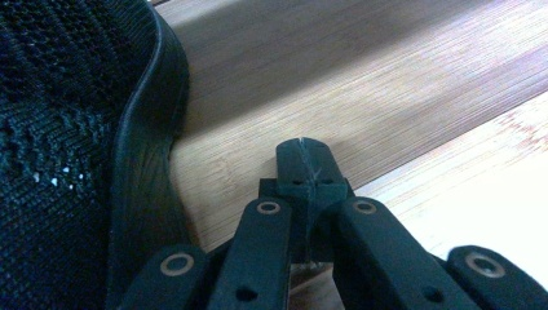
Of point <397, 252> and point <300, 187>, the more distant from the viewpoint is point <300, 187>.
Of point <268, 113> and point <454, 190>, the more distant from the viewpoint is point <268, 113>.
Of point <531, 20> and point <489, 113>, the more distant from the viewpoint is point <531, 20>.
Point <206, 115> lies at roughly 14 centimeters from the camera.
The estimated distance from point <531, 20> to point <489, 113> is 7 centimeters.
